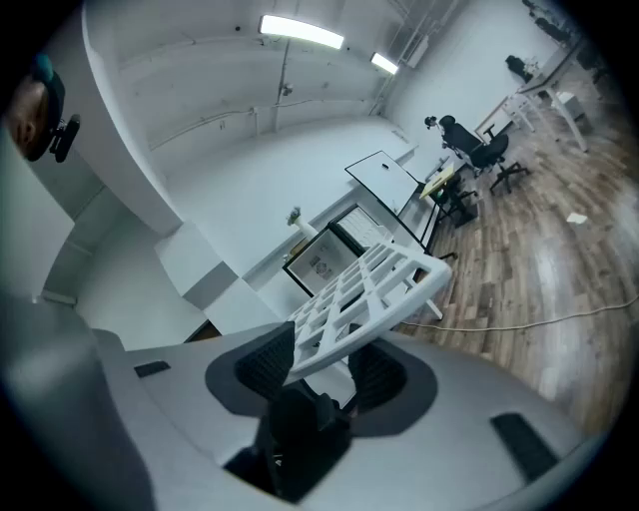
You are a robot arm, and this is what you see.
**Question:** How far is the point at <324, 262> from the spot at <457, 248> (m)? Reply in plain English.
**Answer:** ~1.68 m

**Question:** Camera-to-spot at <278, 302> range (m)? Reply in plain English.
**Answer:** Roughly 1.27 m from the viewpoint.

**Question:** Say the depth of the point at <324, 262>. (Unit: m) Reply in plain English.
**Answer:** Around 1.13 m.

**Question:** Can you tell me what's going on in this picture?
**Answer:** A tilted fisheye view of a white-walled room with a wood-look floor shows a white lattice-like object at the gripper, with an office chair, a whiteboard and desks beyond it.

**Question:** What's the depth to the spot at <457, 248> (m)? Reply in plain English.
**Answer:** Close to 1.46 m.

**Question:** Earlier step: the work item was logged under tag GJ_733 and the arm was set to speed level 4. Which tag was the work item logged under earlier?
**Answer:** GJ_733

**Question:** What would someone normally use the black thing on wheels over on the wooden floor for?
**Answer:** It's an office chair, normally used for sitting at a desk.

